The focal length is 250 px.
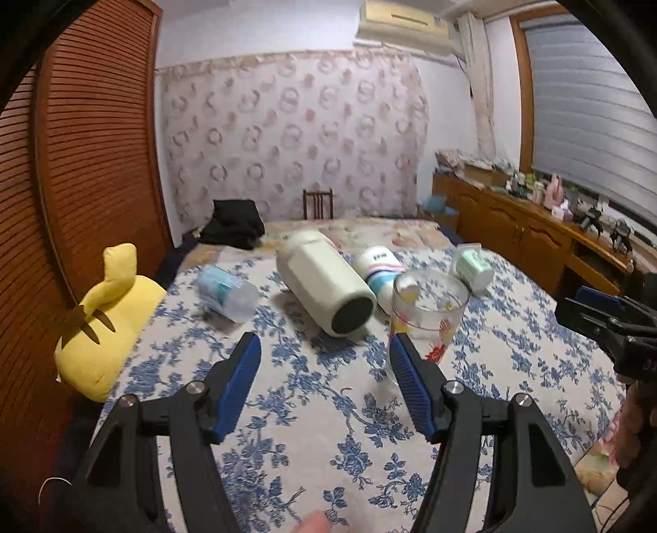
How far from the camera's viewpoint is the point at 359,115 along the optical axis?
1758 millimetres

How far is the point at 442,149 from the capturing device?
1959 millimetres

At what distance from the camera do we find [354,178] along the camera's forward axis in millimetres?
2023

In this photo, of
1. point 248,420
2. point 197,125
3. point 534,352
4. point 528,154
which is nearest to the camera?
point 248,420

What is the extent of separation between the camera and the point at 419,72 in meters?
1.578

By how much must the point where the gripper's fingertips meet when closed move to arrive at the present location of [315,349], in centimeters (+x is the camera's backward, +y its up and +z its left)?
(-14.1, -5.1, 1.2)

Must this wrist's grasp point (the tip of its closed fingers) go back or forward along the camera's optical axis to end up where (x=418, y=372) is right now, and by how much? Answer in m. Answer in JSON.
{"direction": "back", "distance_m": 0.046}

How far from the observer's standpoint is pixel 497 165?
4.585 ft

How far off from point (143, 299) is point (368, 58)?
224.4 cm

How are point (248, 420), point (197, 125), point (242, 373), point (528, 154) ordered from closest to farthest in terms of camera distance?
point (242, 373) → point (248, 420) → point (528, 154) → point (197, 125)

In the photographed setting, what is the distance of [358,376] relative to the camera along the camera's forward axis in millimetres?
237

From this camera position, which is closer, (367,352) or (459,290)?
(459,290)

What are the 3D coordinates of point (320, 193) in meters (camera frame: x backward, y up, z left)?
(-2.046, 0.660, 0.056)

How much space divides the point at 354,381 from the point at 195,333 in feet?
0.677

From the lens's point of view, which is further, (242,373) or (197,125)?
(197,125)

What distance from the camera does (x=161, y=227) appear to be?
3.459ft

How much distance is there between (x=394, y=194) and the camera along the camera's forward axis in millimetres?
2093

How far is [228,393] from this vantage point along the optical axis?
0.074 metres

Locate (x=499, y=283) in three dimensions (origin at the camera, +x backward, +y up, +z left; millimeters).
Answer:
(-380, -20, -313)

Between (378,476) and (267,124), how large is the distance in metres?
2.120

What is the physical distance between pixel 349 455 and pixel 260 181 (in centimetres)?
205.5

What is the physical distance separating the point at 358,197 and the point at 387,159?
423 millimetres

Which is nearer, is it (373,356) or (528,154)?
(373,356)

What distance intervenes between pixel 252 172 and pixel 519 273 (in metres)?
1.958

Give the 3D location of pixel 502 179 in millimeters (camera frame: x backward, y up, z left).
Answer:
(-1396, 669, -1263)

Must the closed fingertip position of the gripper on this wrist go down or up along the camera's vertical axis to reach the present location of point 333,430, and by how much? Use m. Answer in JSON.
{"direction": "down", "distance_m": 0.100}

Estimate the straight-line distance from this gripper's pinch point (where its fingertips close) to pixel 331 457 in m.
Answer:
0.118
